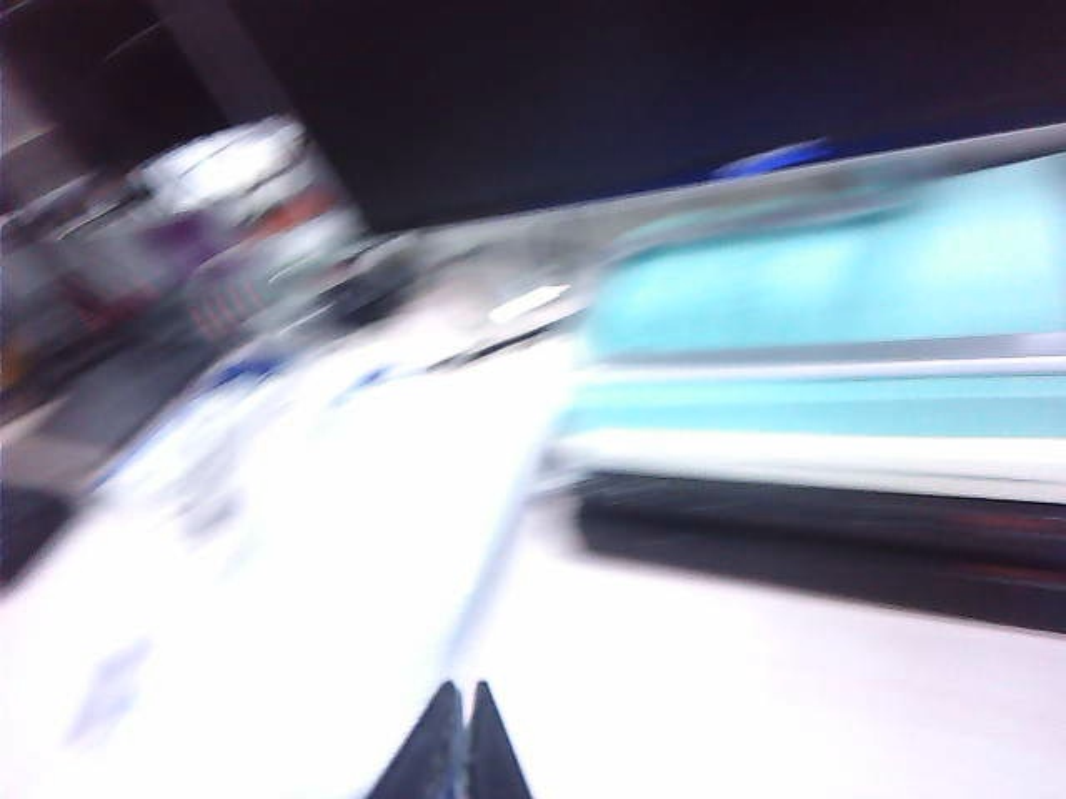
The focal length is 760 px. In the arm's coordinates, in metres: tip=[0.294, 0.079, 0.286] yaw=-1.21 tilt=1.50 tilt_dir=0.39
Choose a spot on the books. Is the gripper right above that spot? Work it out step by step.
Books: pixel (833, 416)
Where the gripper would land: below the picture
Offset right in the picture ≈ 0.079 m
Offset up in the picture ≈ 0.227 m
Picture right, in the arm's axes = (cos(yaw), sin(yaw)) = (cos(-1.21), sin(-1.21)) = (0.353, -0.936)
Picture up, in the arm's axes = (-sin(yaw), cos(yaw)) = (0.936, 0.353)
Move = offset right × picture right + offset up × picture up = 0.079 × (0.353, -0.936) + 0.227 × (0.936, 0.353) = (0.240, 0.006) m
Target = tip + move = (0.294, 0.079) + (0.240, 0.006) = (0.534, 0.085) m
Distance to move = √(0.240² + 0.006²) = 0.240 m
Lined up (within 0.02 m)? 0.240 ≥ 0.02, so no
